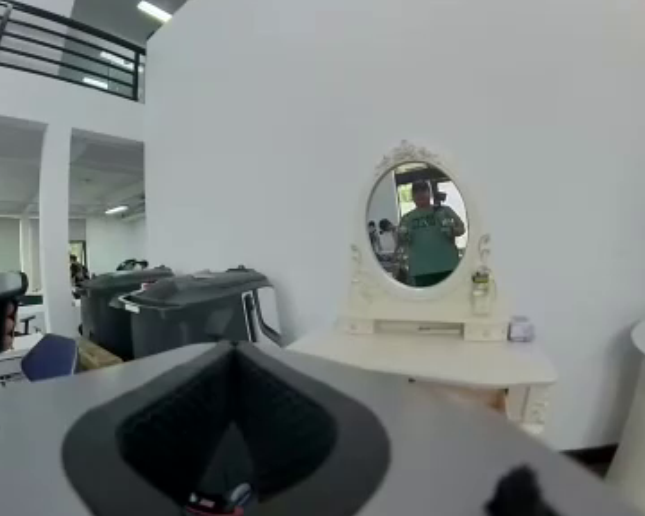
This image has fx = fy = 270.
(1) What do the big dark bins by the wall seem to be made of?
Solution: They seem to be made of plastic.
(2) Tell me the distance between the camera and the dressing table near (445, 359). I need it in feet. Tell me briefly.
Solution: Estimated at 3.3ft.
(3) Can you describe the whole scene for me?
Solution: This is a bright indoor space with tall white walls, where a cream dressing table with an ornate oval mirror stands against the wall. Large dark bins are on the left, near openings into another room, and a black railing runs along an upper level. Dark gripper parts fill the bottom of the view.
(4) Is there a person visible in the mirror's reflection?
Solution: Yes, someone in a green top.
